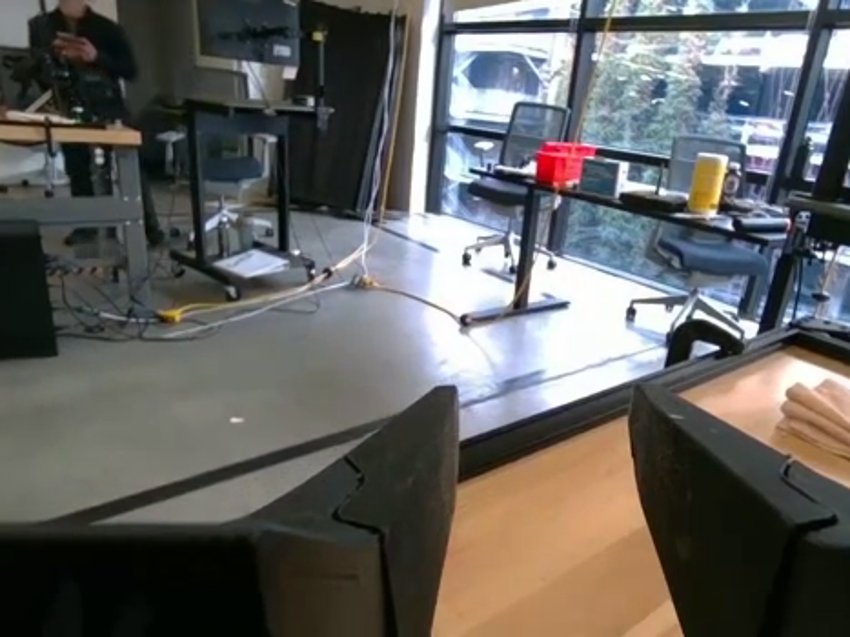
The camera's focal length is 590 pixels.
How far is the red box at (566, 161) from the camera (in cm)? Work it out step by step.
Physical span ≈ 21.0 cm
Opposite edges: (566, 142), (566, 188)
Apparent span = 188 − 142 = 46 px
Distance = focal length × physical span ÷ apparent span = 590 × 21.0 ÷ 46 = 269.3 cm
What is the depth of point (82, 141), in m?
2.242
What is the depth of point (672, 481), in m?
0.084
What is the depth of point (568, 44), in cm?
412.7
